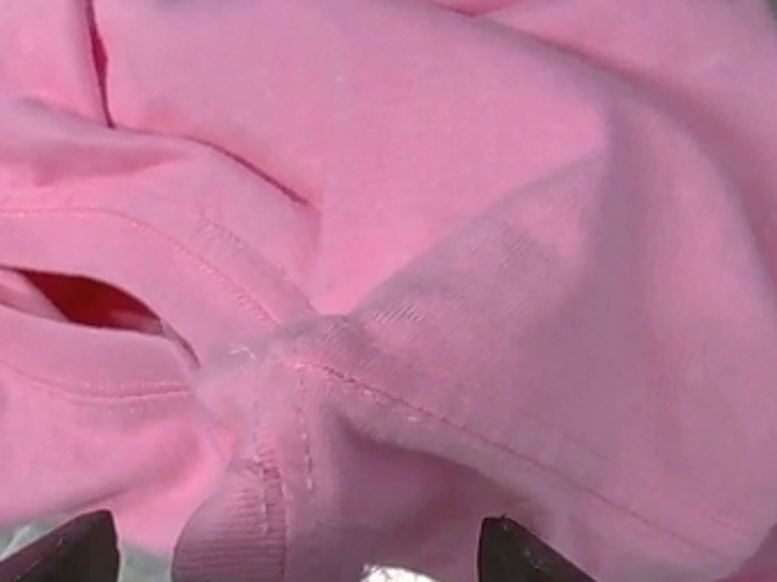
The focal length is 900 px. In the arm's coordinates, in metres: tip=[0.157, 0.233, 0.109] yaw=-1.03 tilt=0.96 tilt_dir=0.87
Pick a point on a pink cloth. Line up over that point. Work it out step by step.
Pink cloth: at (310, 227)
Where the gripper would land: (293, 540)
Gap right in the picture ≈ -0.009 m
Gap up in the picture ≈ 0.058 m
Picture right, in the arm's axes = (cos(yaw), sin(yaw)) = (cos(-1.03), sin(-1.03)) = (0.515, -0.857)
Picture up, in the arm's axes = (-sin(yaw), cos(yaw)) = (0.857, 0.515)
Move = gap right * picture right + gap up * picture up = -0.009 * (0.515, -0.857) + 0.058 * (0.857, 0.515) = (0.045, 0.038) m
New position = tip + move = (0.157, 0.233) + (0.045, 0.038) = (0.202, 0.271) m
Distance to move = sqrt(0.045^2 + 0.038^2) = 0.059 m
Lined up to begin with (within 0.02 m)? 0.059 >= 0.02, so no
